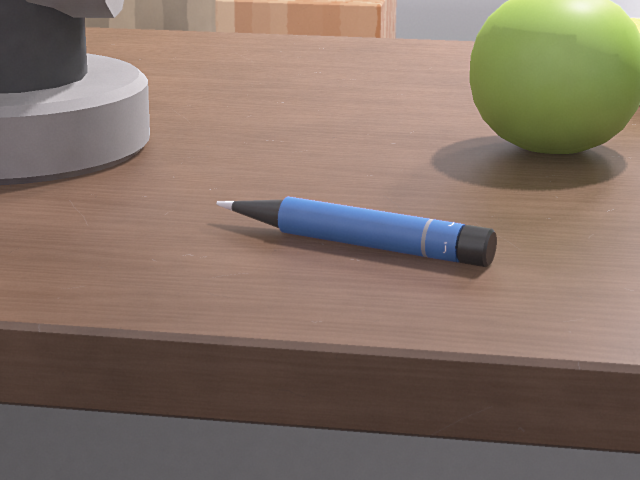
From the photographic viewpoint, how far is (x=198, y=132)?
62.1 cm

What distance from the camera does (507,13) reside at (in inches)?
22.26

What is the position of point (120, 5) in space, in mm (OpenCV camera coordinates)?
(-95, -111, 577)

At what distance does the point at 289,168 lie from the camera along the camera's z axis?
0.56 metres

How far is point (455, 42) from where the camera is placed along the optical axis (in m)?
0.87

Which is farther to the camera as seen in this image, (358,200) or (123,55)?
(123,55)

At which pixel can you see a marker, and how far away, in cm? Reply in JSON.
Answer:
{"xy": [374, 229], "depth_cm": 45.1}

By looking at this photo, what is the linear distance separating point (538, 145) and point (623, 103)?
0.141ft

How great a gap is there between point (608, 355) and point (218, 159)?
0.836 ft

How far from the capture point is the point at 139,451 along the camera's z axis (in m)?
1.87

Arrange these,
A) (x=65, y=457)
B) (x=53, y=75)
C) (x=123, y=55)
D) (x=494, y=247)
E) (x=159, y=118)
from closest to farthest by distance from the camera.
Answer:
1. (x=494, y=247)
2. (x=53, y=75)
3. (x=159, y=118)
4. (x=123, y=55)
5. (x=65, y=457)

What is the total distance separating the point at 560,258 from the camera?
17.77 inches

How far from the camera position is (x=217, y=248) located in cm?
45.7

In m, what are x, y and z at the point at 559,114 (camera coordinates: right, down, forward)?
(0.109, -0.057, 0.552)

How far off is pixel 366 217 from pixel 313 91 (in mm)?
274

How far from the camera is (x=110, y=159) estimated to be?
1.814 feet

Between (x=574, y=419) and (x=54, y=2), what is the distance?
0.30 m

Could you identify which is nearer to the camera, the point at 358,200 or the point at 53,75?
the point at 358,200
